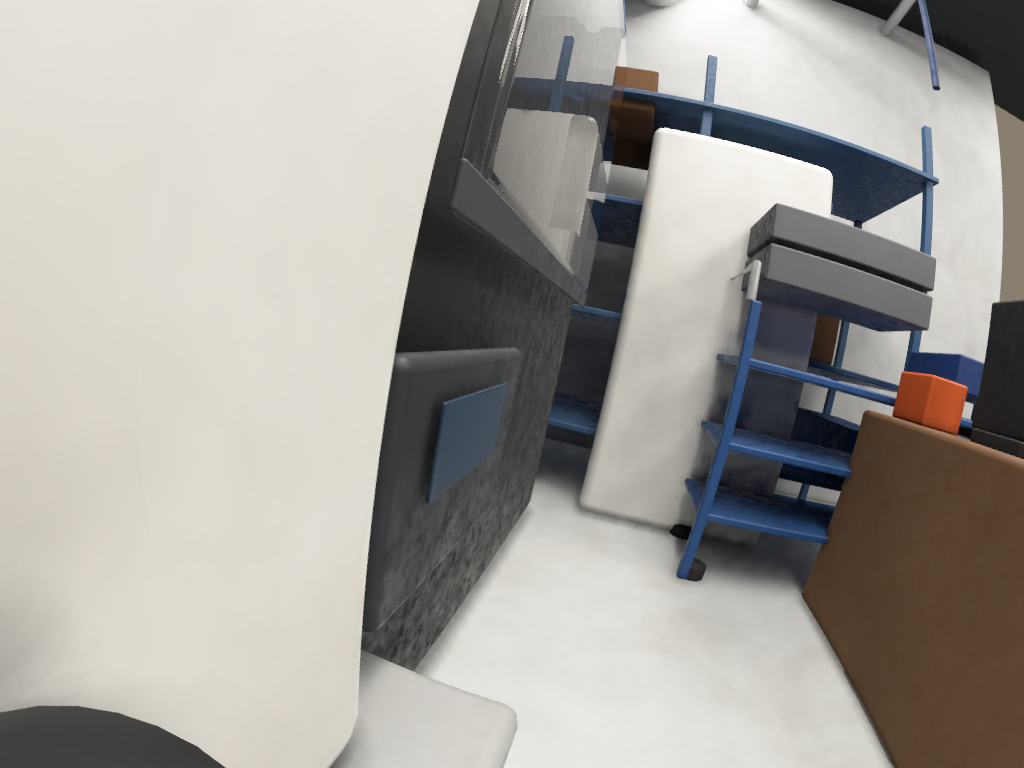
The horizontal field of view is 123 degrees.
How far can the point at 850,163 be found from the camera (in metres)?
1.900

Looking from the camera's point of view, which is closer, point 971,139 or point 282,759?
point 282,759

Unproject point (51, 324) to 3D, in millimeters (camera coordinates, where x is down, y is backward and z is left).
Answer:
(-18, -93, 137)

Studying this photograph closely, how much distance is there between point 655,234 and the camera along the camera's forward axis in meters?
1.952

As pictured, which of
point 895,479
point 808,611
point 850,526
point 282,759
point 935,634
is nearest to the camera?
point 282,759

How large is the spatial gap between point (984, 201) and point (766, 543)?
3.608 meters

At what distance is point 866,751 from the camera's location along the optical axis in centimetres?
68.6

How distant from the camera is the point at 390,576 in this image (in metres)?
0.493

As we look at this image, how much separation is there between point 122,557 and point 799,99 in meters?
4.218

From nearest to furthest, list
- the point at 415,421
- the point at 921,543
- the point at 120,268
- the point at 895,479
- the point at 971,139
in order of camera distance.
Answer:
the point at 120,268 → the point at 415,421 → the point at 921,543 → the point at 895,479 → the point at 971,139

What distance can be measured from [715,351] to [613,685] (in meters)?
1.439

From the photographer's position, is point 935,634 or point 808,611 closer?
point 935,634

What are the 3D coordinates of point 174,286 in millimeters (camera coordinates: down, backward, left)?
(-35, -140, 122)

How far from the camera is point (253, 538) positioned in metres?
0.211

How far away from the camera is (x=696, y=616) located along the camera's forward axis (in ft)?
4.438

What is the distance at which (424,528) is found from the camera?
573 millimetres

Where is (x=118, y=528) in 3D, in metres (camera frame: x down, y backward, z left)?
(0.053, -0.128, 0.146)

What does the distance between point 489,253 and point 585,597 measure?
1.129 metres

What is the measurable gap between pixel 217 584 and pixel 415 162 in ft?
0.897

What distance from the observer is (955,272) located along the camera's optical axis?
2.548m

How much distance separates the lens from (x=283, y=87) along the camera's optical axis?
15.8 cm

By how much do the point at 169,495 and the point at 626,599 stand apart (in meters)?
1.520

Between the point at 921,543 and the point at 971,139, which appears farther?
the point at 971,139
